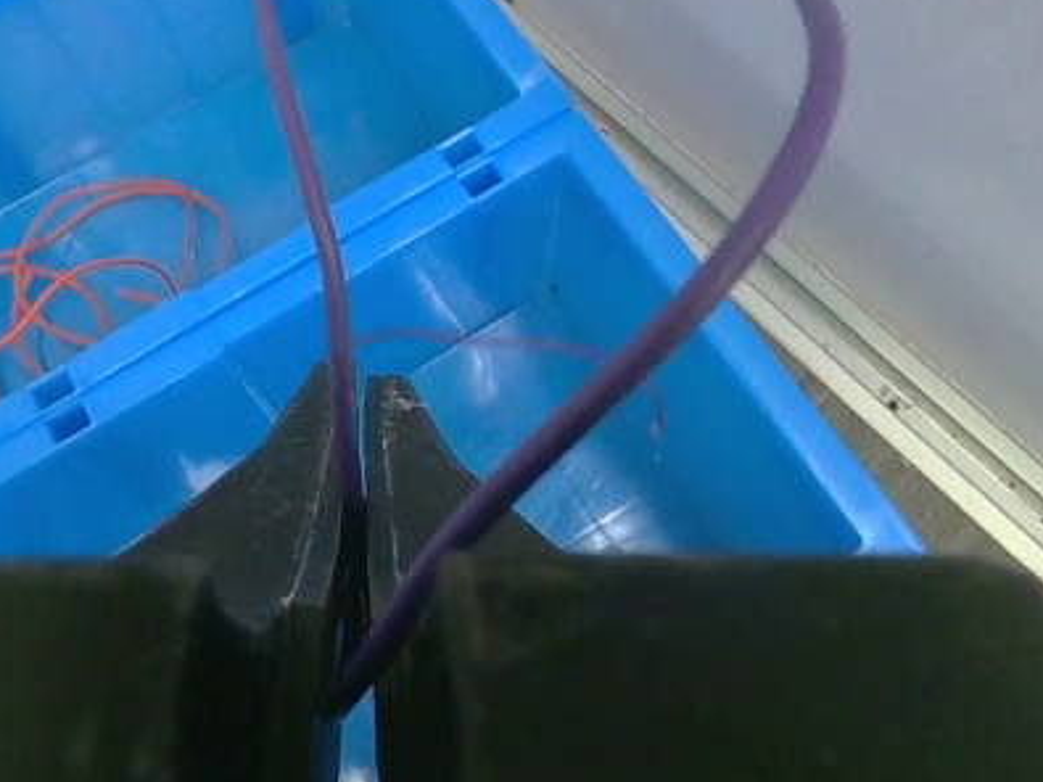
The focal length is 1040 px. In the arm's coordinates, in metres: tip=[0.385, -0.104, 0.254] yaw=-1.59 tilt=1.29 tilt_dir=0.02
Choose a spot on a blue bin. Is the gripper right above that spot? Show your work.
Blue bin: at (99, 56)
Where the gripper would land: (455, 595)
Error right in the picture ~ -0.128 m
Error up in the picture ~ 0.191 m
Picture right, in the arm's axes = (cos(yaw), sin(yaw)) = (cos(-1.59), sin(-1.59)) = (-0.019, -1.000)
Picture up, in the arm's axes = (-sin(yaw), cos(yaw)) = (1.000, -0.019)
Move = error right * picture right + error up * picture up = -0.128 * (-0.019, -1.000) + 0.191 * (1.000, -0.019) = (0.193, 0.124) m
New position = tip + move = (0.385, -0.104) + (0.193, 0.124) = (0.578, 0.020) m
Distance to move = sqrt(0.193**2 + 0.124**2) = 0.229 m
Lined up (within 0.02 m)? 0.229 >= 0.02, so no
